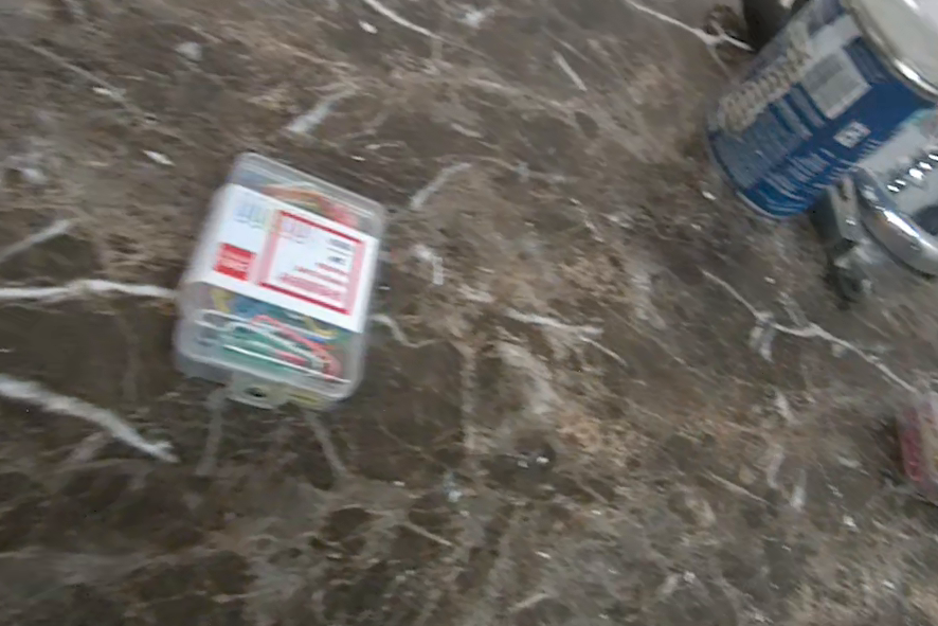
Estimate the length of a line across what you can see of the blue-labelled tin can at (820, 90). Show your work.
Physical size ≈ 7.8 cm
Edges: (775, 37), (871, 150)
Apparent size = √((871 - 775)² + (150 - 37)²) = 148 px
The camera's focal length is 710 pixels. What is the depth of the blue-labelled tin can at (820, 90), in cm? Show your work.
Distance from the camera = focal length · physical size / apparent size = 710 · 7.8 / 148 = 37.4 cm
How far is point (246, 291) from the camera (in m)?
0.21
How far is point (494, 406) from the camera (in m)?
0.27
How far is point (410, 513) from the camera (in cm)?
23.0
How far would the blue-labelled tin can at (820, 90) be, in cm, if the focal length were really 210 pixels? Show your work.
Distance from the camera = focal length · physical size / apparent size = 210 · 7.8 / 148 = 11.1 cm
